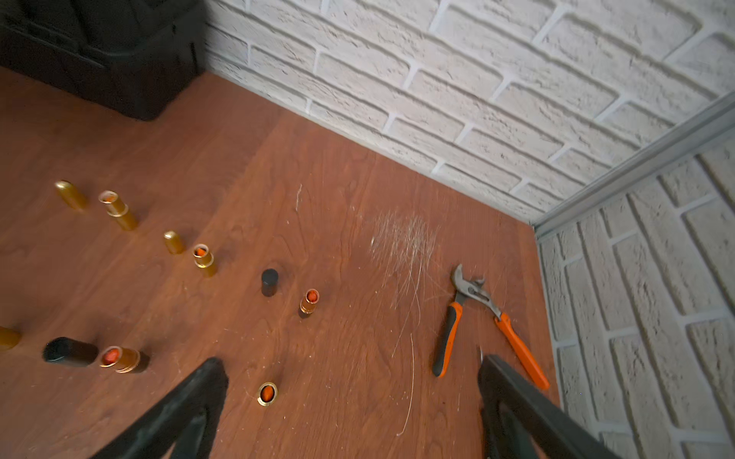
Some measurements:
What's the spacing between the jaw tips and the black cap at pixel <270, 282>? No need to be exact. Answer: 238 millimeters
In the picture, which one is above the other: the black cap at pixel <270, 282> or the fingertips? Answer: The black cap at pixel <270, 282>
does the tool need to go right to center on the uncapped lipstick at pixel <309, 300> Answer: No
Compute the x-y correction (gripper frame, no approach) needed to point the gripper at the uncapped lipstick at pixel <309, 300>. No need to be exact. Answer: Left 55 millimeters / down 121 millimeters
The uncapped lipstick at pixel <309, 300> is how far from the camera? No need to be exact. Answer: 303 millimeters
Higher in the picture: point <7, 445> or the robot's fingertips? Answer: The robot's fingertips
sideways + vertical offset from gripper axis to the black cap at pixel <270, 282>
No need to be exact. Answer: Left 104 millimeters / down 107 millimeters
